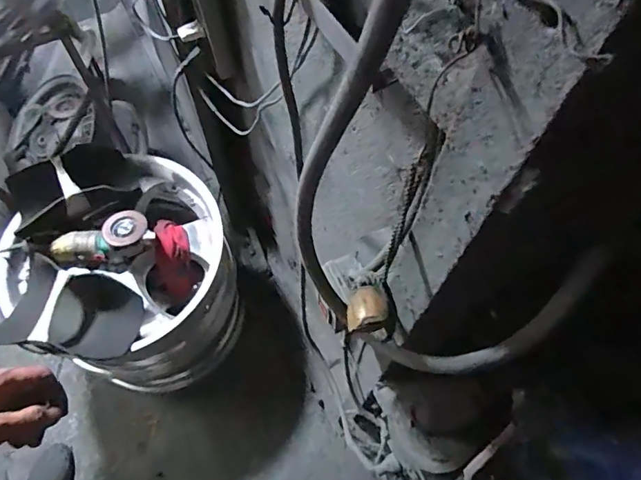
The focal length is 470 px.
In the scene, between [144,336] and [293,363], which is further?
[293,363]

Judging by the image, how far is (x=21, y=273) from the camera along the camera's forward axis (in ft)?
3.347

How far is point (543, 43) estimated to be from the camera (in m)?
0.185

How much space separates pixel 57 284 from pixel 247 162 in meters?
0.511

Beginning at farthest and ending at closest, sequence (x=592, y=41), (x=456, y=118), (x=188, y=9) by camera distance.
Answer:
(x=188, y=9)
(x=456, y=118)
(x=592, y=41)

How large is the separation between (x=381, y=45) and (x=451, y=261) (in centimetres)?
17.5

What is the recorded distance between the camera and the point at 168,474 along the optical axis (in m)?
1.150

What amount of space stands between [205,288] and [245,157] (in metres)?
0.358

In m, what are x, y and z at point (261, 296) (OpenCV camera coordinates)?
(-0.170, 0.159, 1.313)

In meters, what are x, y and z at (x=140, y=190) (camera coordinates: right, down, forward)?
(-0.410, -0.113, 1.042)

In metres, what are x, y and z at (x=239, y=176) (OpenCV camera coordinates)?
(-0.212, -0.164, 1.194)

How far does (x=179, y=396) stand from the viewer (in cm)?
122.1

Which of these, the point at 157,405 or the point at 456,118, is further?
the point at 157,405

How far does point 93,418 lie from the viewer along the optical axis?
1.173m

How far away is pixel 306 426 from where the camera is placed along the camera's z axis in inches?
47.34

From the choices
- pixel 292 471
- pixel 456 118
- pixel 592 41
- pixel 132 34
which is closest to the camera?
pixel 592 41

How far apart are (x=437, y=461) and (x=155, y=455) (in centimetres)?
81.5

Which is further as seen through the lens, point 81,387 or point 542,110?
point 81,387

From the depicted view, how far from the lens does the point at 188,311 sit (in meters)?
0.944

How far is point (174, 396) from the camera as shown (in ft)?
4.004

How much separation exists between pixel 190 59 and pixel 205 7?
0.368 feet

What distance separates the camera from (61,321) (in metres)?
0.880

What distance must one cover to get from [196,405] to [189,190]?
56.1 cm
